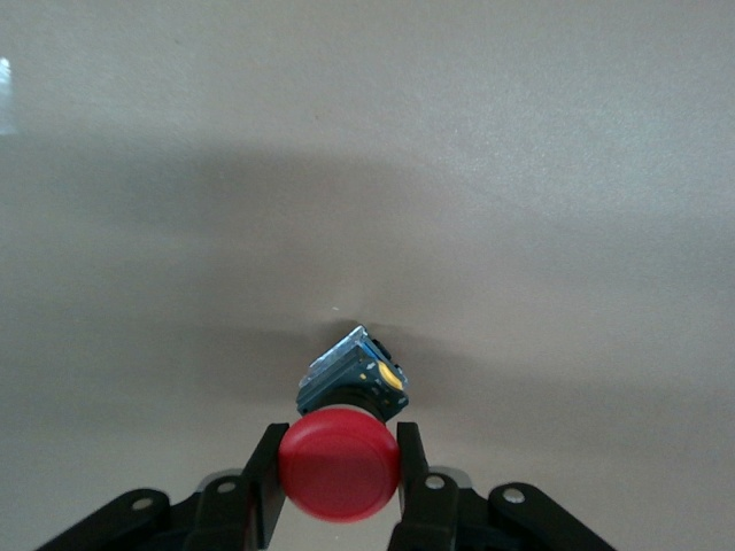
Out of the smooth red plastic button cap @ (341, 467) and pixel (187, 226), the one further from the camera is pixel (187, 226).
From where the picture was taken, pixel (45, 263) is about 8.0 inches away.
The smooth red plastic button cap @ (341, 467) and pixel (45, 263) are 6.7 inches apart.
The camera is separated from pixel (649, 24) by 6.8 inches.
As far as I can tell, pixel (214, 105) is 7.2 inches from the camera.
